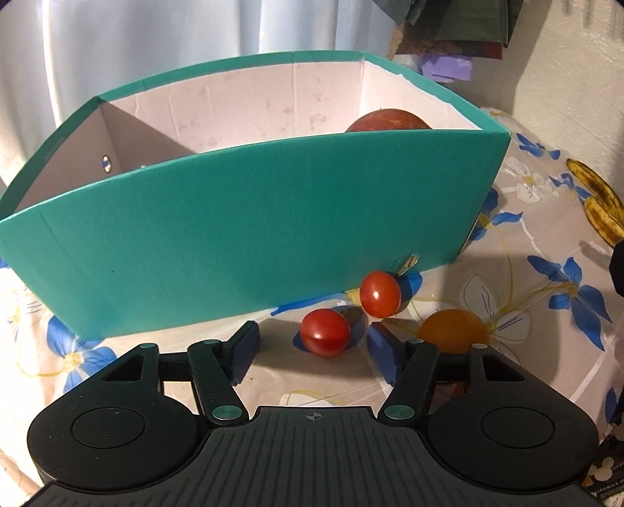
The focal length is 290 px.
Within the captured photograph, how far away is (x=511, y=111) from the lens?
43.6cm

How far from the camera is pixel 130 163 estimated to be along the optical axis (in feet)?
0.864

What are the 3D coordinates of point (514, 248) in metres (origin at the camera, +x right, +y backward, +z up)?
(0.178, -0.212, 0.008)

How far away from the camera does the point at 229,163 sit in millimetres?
95

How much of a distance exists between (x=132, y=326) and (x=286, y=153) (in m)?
0.139

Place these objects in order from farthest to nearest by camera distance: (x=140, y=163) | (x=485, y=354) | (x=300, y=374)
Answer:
(x=140, y=163) > (x=300, y=374) > (x=485, y=354)

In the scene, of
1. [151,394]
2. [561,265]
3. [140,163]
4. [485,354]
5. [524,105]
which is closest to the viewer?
[151,394]

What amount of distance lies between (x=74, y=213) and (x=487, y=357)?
0.527 feet

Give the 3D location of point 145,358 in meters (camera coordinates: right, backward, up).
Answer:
(-0.054, -0.079, -0.033)

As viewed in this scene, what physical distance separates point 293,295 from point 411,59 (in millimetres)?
522

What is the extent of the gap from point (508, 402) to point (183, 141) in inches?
12.84

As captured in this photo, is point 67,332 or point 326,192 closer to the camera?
point 326,192

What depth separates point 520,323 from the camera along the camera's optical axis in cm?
16.5

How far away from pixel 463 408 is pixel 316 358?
0.106 meters

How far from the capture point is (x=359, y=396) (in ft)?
0.461

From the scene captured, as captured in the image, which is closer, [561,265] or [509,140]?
[509,140]

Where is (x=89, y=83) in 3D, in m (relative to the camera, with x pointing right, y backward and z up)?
(-0.306, -0.258, 0.240)

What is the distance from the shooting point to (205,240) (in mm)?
118

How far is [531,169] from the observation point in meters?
0.311

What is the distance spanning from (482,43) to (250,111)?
33.7 centimetres

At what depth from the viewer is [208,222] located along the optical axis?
11.1 cm

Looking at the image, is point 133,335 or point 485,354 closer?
point 485,354

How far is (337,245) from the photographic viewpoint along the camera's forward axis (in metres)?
0.145
